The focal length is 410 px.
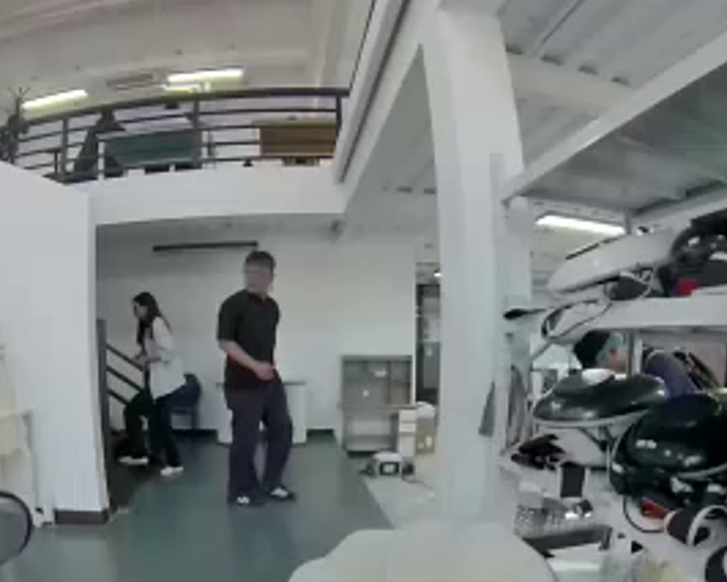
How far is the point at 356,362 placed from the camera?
483.0 cm

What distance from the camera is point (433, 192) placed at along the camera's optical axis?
4.107 meters

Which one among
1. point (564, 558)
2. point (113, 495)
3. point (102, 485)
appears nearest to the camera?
point (564, 558)

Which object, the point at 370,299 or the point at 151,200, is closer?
the point at 151,200

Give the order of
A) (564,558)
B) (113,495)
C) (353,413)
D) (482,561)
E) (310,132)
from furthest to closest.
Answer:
1. (353,413)
2. (310,132)
3. (113,495)
4. (564,558)
5. (482,561)

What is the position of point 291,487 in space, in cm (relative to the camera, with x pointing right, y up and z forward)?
(-50.7, -146.1, 282.9)

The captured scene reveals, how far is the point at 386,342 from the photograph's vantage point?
4.959 metres

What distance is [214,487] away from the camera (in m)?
2.696

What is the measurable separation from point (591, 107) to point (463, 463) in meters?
2.079

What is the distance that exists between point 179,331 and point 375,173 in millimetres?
2753

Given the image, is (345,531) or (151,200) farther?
(151,200)

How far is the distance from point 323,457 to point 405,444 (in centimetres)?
112.8

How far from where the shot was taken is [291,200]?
374.2 centimetres

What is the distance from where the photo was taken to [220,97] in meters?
3.936

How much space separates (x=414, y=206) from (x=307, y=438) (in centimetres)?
277.3

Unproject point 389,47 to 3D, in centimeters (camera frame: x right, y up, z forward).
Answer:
(17.2, 126.4, 218.0)

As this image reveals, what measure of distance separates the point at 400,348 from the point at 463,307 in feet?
11.873

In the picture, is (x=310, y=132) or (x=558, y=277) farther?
(x=310, y=132)

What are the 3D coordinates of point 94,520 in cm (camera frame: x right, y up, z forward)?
(-157.2, -129.8, 182.6)

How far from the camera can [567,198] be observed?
1400 millimetres

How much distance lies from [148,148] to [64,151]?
3.011 feet

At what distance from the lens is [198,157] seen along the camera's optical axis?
3.848 m

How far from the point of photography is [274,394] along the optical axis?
8.714 ft
